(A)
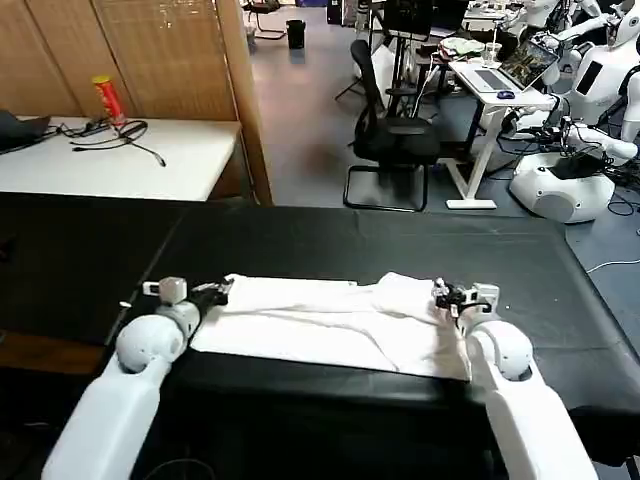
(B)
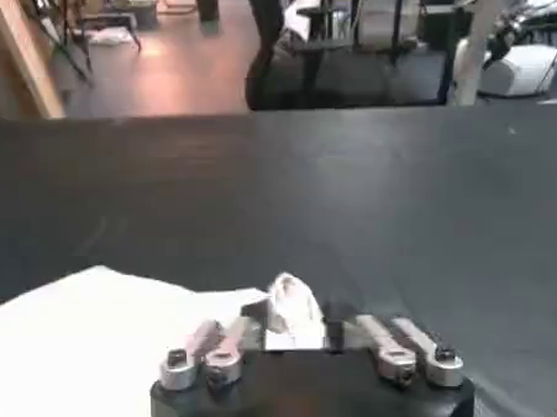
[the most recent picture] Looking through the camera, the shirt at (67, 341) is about 22.2 cm away.
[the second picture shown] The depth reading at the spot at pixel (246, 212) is 32.2 cm.
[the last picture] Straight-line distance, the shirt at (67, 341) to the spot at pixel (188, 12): 569.7 cm.
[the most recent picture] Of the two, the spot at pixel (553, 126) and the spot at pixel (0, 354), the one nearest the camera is the spot at pixel (0, 354).
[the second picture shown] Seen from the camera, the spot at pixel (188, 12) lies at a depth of 521.2 cm.
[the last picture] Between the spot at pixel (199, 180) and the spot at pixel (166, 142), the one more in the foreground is the spot at pixel (199, 180).
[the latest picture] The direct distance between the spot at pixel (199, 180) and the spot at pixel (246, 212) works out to 6.7 cm.
